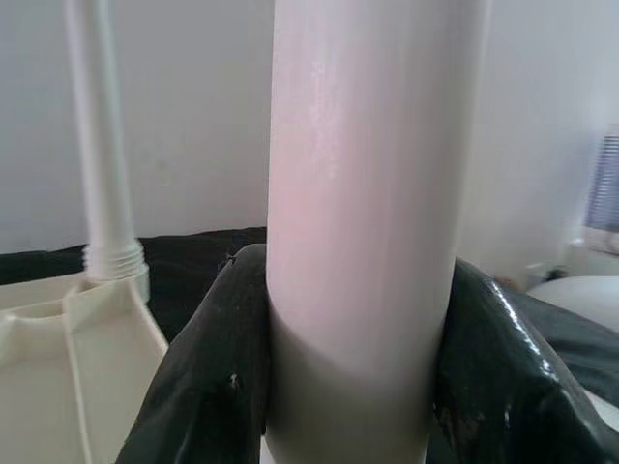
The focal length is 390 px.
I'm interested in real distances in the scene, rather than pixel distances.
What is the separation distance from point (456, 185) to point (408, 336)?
0.085 ft

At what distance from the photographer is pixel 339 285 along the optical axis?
61 millimetres

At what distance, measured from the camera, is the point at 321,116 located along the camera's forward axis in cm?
6.0

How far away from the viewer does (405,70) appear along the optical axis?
0.185 feet

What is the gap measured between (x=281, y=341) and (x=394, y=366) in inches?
0.75

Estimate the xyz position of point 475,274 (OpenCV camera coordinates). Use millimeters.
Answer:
(30, 9, 71)

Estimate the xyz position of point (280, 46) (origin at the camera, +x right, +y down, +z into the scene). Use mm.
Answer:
(-5, -30, 66)

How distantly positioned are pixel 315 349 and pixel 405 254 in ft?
0.07

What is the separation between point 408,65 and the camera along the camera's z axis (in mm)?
57

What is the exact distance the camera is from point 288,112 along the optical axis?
0.07 m

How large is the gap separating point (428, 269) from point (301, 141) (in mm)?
29

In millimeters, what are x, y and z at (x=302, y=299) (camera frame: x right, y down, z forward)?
(-1, 12, 63)

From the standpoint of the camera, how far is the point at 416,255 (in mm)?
61

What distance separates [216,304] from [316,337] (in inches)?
0.68

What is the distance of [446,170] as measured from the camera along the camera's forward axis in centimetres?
6.1

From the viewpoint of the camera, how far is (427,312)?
64mm

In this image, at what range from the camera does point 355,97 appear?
5.7cm
